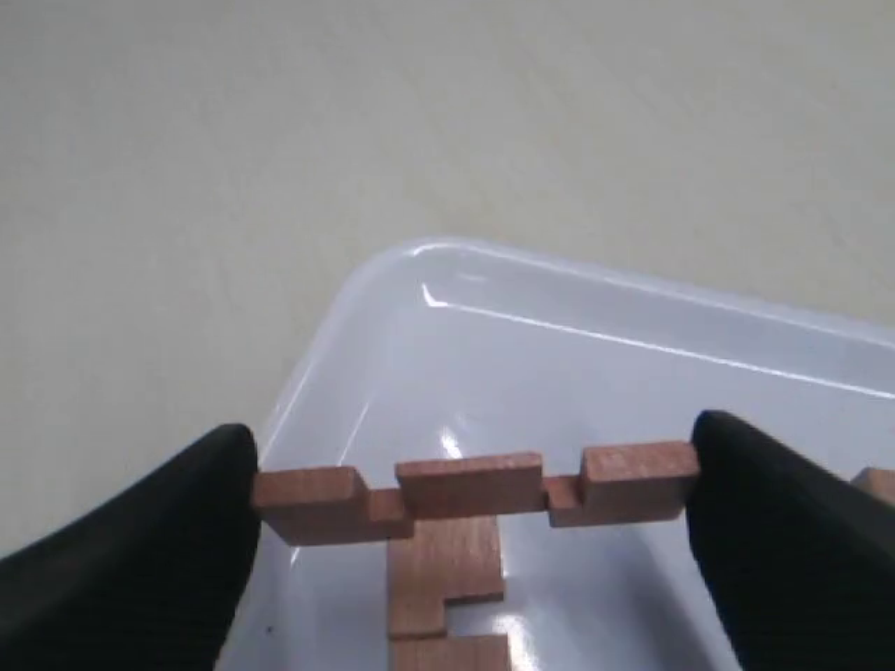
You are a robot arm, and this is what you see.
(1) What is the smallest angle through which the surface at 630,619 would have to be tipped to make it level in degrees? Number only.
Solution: 1
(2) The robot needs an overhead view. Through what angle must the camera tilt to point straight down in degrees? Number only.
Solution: 36
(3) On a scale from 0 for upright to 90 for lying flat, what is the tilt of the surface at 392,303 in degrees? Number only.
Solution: 64
